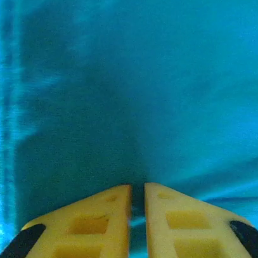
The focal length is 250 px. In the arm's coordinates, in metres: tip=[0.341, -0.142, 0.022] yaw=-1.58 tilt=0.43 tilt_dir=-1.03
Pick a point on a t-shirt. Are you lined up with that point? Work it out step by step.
T-shirt: pixel (181, 68)
Spot straight below the gripper: (137, 196)
Offset right in the picture ≈ 0.016 m
Offset up in the picture ≈ 0.048 m
Picture right, in the arm's axes = (cos(yaw), sin(yaw)) = (cos(-1.58), sin(-1.58)) = (-0.009, -1.000)
Picture up, in the arm's axes = (-sin(yaw), cos(yaw)) = (1.000, -0.009)
Move = offset right × picture right + offset up × picture up = 0.016 × (-0.009, -1.000) + 0.048 × (1.000, -0.009) = (0.048, -0.016) m
Target = tip + move = (0.341, -0.142) + (0.048, -0.016) = (0.389, -0.158) m
Distance to move = √(0.048² + (-0.016)²) = 0.051 m
Lined up (within 0.02 m)? 0.051 ≥ 0.02, so no
